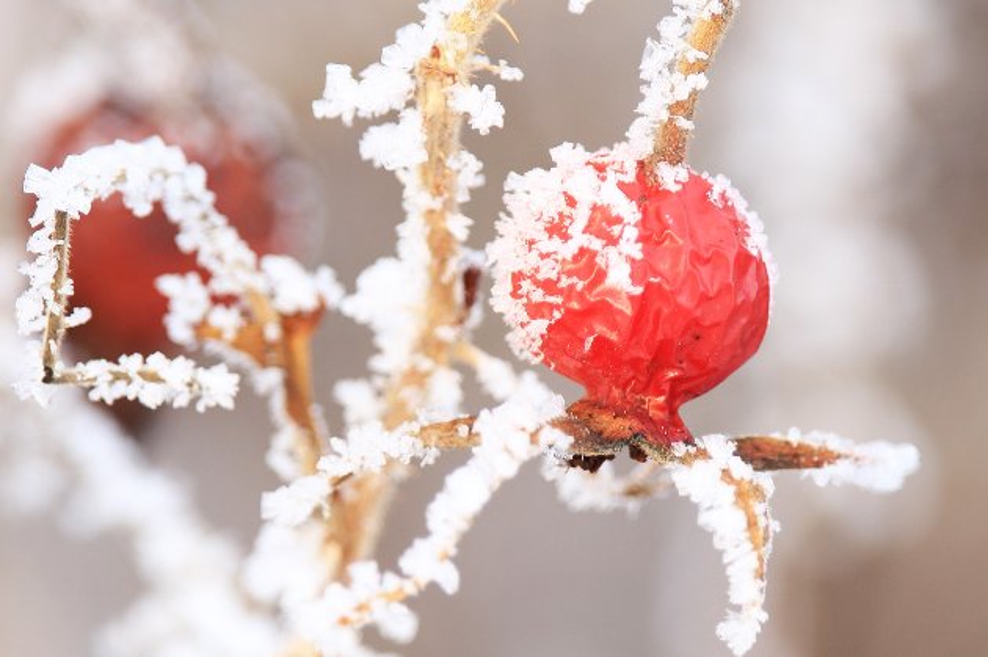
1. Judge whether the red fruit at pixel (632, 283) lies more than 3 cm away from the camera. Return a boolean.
true
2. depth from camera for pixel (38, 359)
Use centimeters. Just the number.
7.6
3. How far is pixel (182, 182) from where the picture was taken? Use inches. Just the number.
3.3
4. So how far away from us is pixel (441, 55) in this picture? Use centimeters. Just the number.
7.5
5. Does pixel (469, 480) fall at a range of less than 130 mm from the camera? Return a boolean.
true
